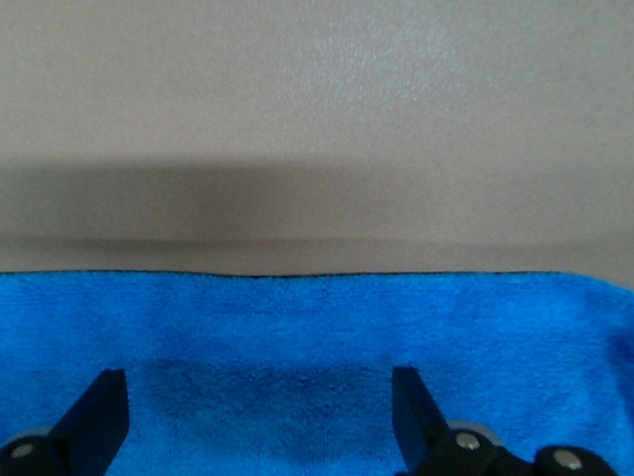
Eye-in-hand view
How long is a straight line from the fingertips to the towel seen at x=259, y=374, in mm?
roughly 8 mm
